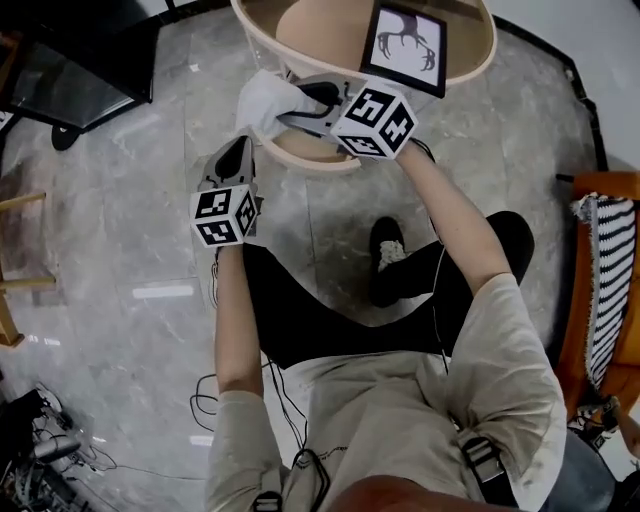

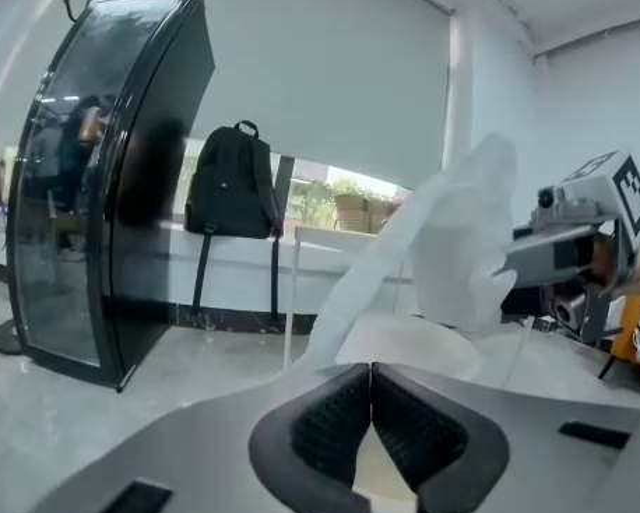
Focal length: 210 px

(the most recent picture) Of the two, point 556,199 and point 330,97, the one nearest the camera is point 556,199.
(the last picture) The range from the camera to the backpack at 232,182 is 80 centimetres.
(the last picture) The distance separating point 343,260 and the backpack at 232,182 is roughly 54 centimetres.
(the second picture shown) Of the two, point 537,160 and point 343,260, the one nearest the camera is point 343,260.
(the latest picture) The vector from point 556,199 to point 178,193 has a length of 127 centimetres.
